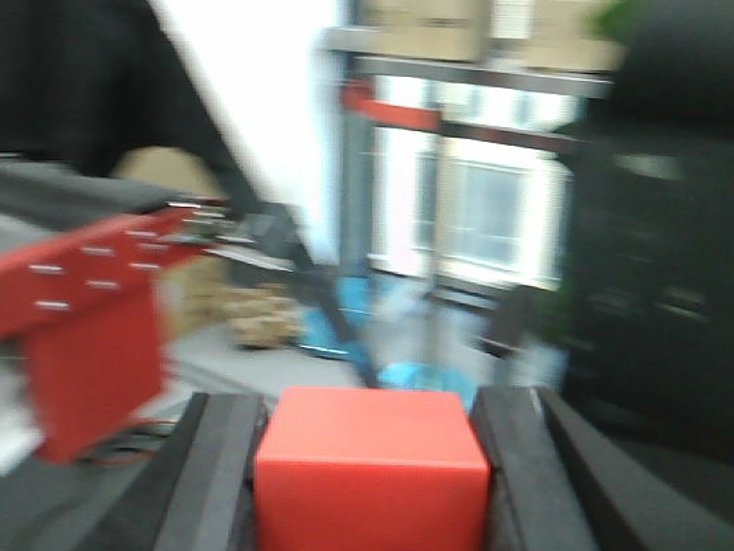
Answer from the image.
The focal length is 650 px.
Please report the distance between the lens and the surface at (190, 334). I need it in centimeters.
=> That's 189.5 centimeters.
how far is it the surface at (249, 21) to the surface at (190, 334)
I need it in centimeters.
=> Estimated: 90.6 centimeters.
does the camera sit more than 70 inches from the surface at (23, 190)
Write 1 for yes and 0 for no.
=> 0
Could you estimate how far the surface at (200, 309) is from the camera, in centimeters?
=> 202.9 centimeters from the camera.
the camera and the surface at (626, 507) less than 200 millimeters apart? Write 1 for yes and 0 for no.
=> 1
